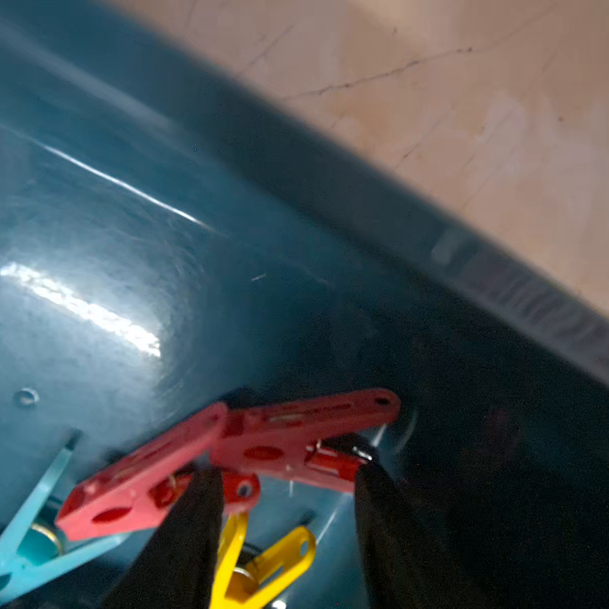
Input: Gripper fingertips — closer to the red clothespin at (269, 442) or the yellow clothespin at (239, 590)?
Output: If you compare the red clothespin at (269, 442) and the yellow clothespin at (239, 590), the one nearest the gripper jaws is the red clothespin.
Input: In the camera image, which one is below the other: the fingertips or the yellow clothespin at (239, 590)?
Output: The yellow clothespin at (239, 590) appears below the fingertips in the camera image.
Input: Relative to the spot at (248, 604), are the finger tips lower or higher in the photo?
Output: In the photo, the finger tips appear higher than the spot at (248, 604).
